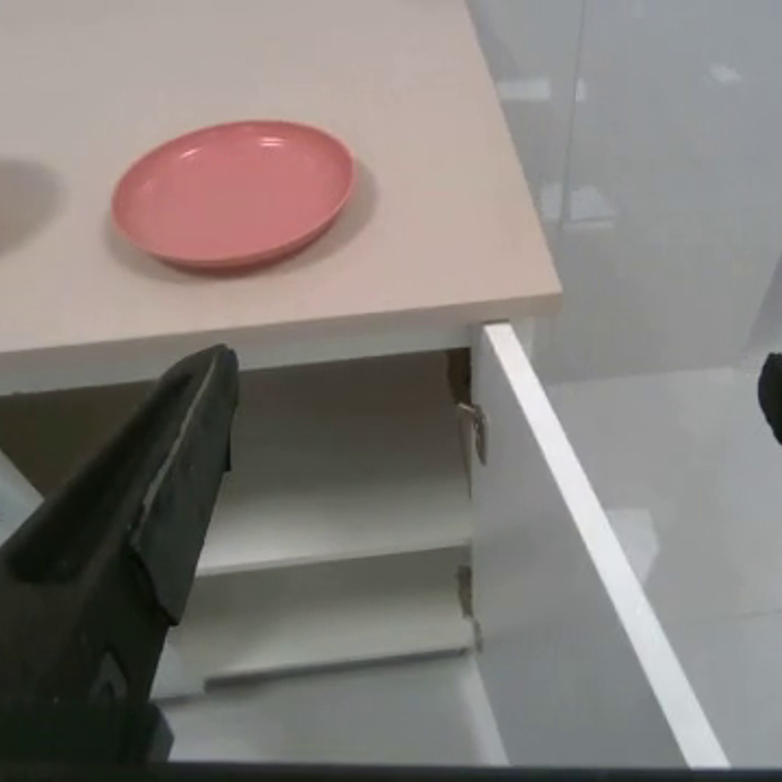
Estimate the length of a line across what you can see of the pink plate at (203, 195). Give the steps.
Real size ≈ 16.8 cm
Edges: (114, 195), (348, 195)
Apparent size = 348 - 114 = 234 px
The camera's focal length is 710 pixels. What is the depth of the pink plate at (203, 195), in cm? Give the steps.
Depth = focal length × real size / apparent size = 710 × 16.8 / 234 = 51.0 cm
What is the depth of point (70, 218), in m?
0.525
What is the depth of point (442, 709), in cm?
102.8
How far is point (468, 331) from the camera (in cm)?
51.7
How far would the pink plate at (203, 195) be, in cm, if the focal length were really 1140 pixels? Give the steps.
Depth = focal length × real size / apparent size = 1140 × 16.8 / 234 = 81.8 cm
